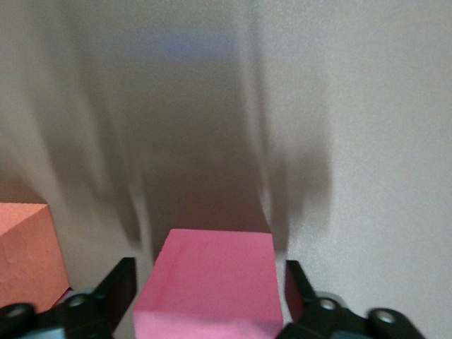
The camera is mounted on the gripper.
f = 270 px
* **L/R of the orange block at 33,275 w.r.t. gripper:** left
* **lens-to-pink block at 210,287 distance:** 12 cm
